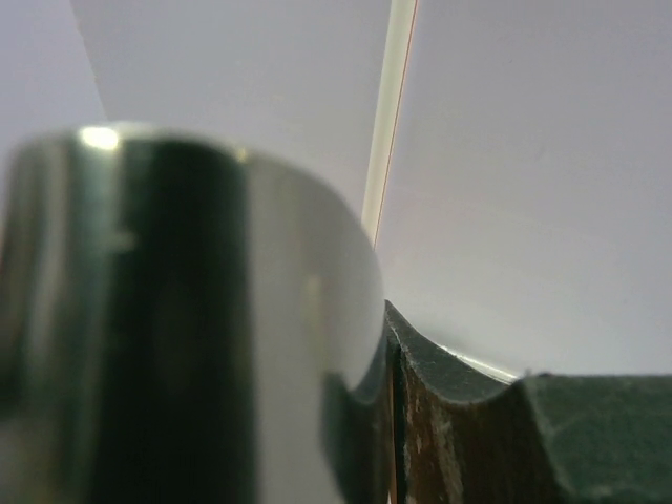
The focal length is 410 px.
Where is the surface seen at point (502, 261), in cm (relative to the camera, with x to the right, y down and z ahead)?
(20.7, 0.9, 52.1)

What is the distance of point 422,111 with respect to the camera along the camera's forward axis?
1.502ft

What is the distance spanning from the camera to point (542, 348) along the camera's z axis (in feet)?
1.863

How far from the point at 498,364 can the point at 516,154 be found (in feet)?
1.075

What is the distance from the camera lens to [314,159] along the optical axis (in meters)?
0.555

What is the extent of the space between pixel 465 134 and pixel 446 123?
2.4 cm

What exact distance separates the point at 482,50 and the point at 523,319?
1.130 feet

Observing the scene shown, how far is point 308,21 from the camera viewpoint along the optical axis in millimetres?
459

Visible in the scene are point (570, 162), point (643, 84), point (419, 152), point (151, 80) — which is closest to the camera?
point (643, 84)

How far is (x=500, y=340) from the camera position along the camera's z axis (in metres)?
0.592

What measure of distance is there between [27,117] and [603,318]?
0.812 meters

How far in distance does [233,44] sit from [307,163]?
0.172 meters

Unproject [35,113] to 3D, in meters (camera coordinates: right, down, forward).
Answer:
(-0.430, -0.200, 0.575)

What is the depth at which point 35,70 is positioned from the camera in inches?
22.02

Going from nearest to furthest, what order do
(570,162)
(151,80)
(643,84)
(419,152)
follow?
(643,84)
(570,162)
(419,152)
(151,80)

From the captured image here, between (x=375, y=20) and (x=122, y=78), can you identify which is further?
(x=122, y=78)

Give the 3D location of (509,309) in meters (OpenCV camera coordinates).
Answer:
(0.231, 0.073, 0.556)

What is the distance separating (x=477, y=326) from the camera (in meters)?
0.595

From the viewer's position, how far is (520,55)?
0.391 metres

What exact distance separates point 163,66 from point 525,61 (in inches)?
18.55

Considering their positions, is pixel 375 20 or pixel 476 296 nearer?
pixel 375 20

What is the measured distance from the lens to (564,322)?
0.532 meters
